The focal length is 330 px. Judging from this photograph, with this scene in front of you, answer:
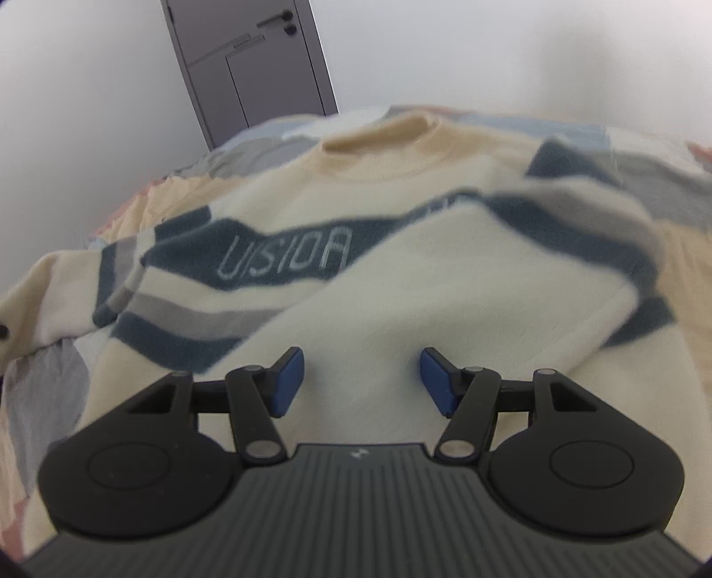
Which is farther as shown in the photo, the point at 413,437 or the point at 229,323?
the point at 229,323

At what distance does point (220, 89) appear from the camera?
147.8 cm

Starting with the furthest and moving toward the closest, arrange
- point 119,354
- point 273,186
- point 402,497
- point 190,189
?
point 190,189 → point 273,186 → point 119,354 → point 402,497

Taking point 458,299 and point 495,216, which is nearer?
point 458,299

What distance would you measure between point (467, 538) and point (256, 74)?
1.734 metres

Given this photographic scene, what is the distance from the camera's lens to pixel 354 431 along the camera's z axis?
0.448ft

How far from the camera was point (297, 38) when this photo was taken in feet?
3.658

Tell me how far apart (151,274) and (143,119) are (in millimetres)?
1763

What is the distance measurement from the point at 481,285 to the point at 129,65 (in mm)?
2073

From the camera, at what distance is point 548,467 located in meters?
0.048

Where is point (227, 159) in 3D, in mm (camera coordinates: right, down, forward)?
(-300, -271, 669)

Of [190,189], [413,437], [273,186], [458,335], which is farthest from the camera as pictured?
[190,189]

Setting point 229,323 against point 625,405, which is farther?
point 229,323

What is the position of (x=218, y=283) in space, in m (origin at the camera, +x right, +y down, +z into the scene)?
(-0.130, 0.002, 0.284)

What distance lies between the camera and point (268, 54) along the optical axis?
48.17 inches

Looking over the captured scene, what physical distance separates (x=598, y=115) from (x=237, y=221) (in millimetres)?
1096

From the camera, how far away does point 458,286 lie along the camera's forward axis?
0.638 feet

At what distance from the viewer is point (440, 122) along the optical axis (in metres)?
0.412

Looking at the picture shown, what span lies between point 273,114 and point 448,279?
1.573 metres

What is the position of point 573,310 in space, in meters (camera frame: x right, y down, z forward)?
(0.126, 0.018, 0.170)

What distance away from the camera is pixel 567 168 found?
261 millimetres

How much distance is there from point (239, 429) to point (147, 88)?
82.07 inches

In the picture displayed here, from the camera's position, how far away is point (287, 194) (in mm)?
407
